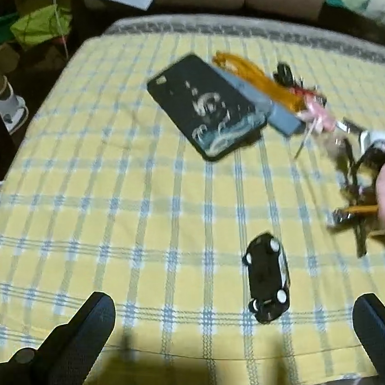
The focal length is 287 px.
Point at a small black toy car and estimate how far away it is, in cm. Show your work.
Pixel: (267, 278)
Endpoints: (261, 233), (272, 321)
Apparent span = √((272 − 261)² + (321 − 233)²) = 89 px
Physical span ≈ 6.8 cm
Depth = focal length × physical span ÷ apparent span = 287 × 6.8 ÷ 89 = 21.9 cm
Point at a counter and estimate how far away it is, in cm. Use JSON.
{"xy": [106, 192], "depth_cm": 24.7}
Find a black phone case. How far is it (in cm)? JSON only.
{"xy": [206, 105], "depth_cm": 29.7}
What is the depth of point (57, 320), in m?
0.181
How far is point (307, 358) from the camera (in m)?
0.190
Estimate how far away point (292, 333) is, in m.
0.200
